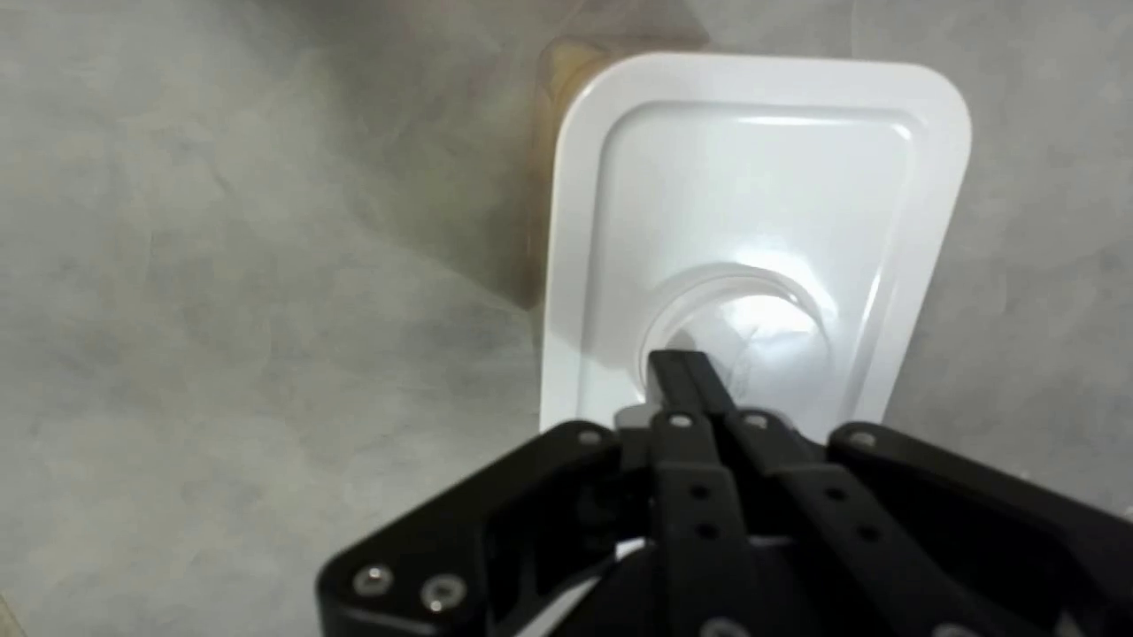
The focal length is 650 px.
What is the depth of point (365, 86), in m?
0.29
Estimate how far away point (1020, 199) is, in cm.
35.1
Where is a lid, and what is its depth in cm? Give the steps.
Position in the image: (761, 186)
Endpoints: (548, 238), (939, 257)
Size in pixels = √((939 - 548)² + (257 - 238)²) = 391 px
Real size ≈ 11.0 cm
Depth = focal length × real size / size in pixels = 650 × 11.0 / 391 = 18.3 cm
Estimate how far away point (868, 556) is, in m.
0.08
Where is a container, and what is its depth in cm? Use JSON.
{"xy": [551, 96], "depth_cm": 30.4}
